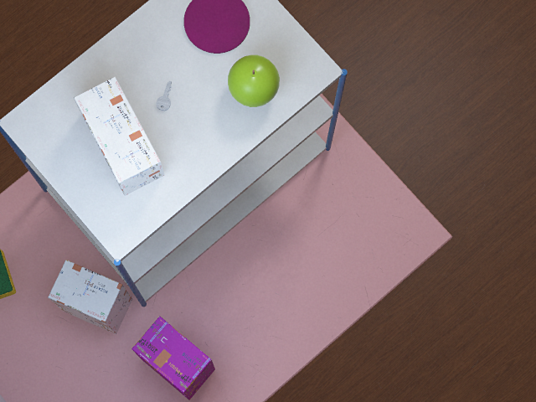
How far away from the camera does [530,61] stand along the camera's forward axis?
2997mm

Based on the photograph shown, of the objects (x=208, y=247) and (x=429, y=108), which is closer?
(x=208, y=247)

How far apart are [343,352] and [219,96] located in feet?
4.218

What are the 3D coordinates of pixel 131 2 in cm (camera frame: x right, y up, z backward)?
(-32.6, 47.4, -302.1)

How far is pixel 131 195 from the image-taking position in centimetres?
164.3

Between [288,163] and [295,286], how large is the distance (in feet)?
0.656

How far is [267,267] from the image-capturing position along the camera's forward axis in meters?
2.021

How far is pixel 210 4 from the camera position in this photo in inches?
66.82

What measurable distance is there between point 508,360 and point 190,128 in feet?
4.653

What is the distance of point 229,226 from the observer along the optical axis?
2.022 metres

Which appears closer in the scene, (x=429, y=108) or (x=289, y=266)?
(x=289, y=266)

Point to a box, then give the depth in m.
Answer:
(120, 136), 1.585 m

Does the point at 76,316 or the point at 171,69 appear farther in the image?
the point at 76,316

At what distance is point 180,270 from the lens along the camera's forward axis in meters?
2.006

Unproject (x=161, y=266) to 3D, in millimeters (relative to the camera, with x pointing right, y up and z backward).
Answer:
(-170, -105, -2007)

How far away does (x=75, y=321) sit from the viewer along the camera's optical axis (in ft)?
6.561

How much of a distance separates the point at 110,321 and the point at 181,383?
15.7cm

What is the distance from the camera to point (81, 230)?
201.8 cm
